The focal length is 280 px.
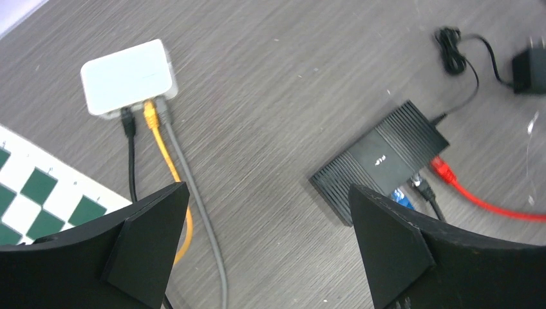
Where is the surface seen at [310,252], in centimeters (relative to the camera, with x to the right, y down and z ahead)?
(4.1, 10.7, 30.8)

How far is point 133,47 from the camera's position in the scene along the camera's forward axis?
0.34 metres

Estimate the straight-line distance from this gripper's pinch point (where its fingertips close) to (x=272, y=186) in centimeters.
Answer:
17.4

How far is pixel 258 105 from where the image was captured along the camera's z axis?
0.34 meters

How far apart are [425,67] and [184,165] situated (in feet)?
1.03

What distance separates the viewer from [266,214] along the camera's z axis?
1.042 ft

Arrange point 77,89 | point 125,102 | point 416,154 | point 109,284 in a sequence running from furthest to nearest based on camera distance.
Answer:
point 77,89, point 125,102, point 416,154, point 109,284

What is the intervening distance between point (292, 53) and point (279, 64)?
2.2 centimetres

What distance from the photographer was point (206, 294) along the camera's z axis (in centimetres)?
30.7

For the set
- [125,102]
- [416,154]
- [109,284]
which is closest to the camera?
[109,284]

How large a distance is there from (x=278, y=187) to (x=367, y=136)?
113 millimetres

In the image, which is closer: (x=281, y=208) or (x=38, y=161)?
(x=281, y=208)

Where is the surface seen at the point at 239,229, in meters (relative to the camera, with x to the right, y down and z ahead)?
(-0.038, 0.085, 0.317)

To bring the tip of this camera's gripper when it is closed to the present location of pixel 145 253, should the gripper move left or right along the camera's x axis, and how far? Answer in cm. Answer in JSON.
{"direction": "left", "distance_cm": 4.3}

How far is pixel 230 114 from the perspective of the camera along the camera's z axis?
340 millimetres

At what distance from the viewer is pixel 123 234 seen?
0.09 m

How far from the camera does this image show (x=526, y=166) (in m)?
0.31

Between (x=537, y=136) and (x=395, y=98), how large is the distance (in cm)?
16.3

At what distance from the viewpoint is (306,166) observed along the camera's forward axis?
0.32 meters

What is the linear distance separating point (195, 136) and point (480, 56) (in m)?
0.36

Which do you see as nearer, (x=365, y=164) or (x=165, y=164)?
(x=365, y=164)

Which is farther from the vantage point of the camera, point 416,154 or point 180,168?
point 180,168

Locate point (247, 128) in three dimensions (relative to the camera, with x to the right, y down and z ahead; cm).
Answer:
(-3.0, -3.2, 33.6)

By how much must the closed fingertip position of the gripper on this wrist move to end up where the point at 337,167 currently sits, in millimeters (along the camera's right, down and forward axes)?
(71, -6, 146)

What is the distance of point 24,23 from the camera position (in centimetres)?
37.8

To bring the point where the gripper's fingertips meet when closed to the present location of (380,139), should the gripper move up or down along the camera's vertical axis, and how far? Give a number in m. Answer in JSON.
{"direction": "up", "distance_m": 0.035}

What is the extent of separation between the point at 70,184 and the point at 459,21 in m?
0.52
